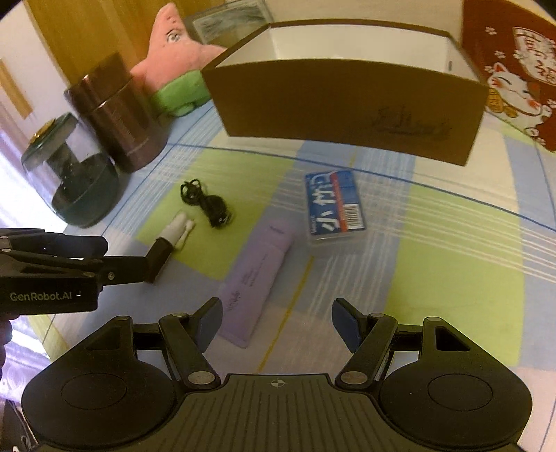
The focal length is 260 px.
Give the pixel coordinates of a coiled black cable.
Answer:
(205,205)

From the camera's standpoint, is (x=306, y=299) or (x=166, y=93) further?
(x=166, y=93)

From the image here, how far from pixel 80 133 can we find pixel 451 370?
0.423 meters

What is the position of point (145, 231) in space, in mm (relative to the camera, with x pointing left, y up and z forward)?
(167, 12, 300)

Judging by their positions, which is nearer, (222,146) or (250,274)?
(250,274)

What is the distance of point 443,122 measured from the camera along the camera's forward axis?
0.219m

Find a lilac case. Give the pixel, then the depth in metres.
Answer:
[257, 278], 0.214 metres

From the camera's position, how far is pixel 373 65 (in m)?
0.199

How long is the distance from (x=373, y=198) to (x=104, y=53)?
0.509 m

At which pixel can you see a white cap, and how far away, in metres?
(170, 240), 0.265 metres

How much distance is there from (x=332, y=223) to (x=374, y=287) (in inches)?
2.58

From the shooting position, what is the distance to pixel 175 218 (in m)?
0.277

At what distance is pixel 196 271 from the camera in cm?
25.4

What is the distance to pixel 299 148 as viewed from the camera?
1.053 feet

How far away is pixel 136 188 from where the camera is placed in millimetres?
355

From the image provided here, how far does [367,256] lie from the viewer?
8.91 inches

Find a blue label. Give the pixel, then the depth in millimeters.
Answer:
[334, 205], 225 millimeters

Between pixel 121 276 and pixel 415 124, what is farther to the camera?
pixel 415 124

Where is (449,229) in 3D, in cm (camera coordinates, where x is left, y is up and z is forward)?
(-17.3, 1.1, 22.1)

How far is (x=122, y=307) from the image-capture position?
246 millimetres

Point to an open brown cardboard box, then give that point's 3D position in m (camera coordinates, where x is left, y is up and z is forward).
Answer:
(348, 104), at (-0.078, 0.150, 0.253)

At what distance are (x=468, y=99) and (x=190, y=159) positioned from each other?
0.371 meters
